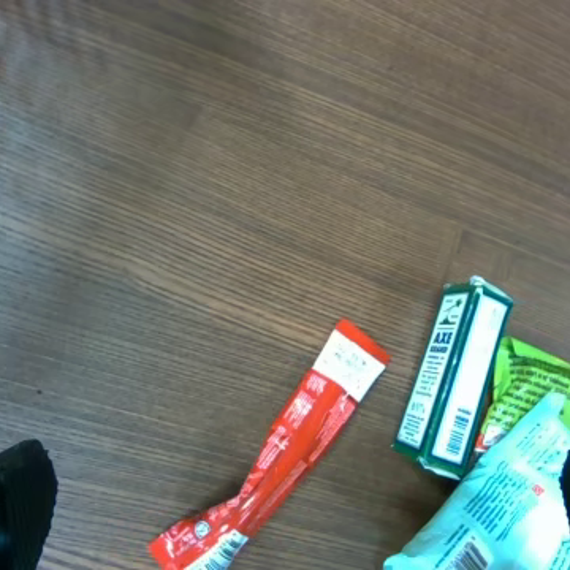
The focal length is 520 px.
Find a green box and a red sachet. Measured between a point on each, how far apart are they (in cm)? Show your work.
Green box: at (442, 420), depth ≈ 24.9 cm
Red sachet: at (203, 540), depth ≈ 23.6 cm
Difference in the image plane ≈ 12.5 cm
Depth difference = 24.9 − 23.6 = 1.3 cm
Distance = √(difference in the image plane² + depth difference²) = √(12.5² + 1.3²) = 12.6 cm
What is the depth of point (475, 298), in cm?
26.1
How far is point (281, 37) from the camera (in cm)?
28.7
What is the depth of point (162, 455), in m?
0.246
